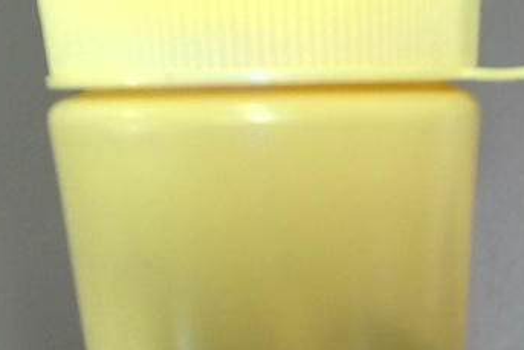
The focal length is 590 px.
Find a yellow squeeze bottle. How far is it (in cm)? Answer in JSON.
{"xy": [265, 145], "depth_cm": 6.6}
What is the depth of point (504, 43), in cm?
37.5
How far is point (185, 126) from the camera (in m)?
0.07
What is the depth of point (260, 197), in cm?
6.8
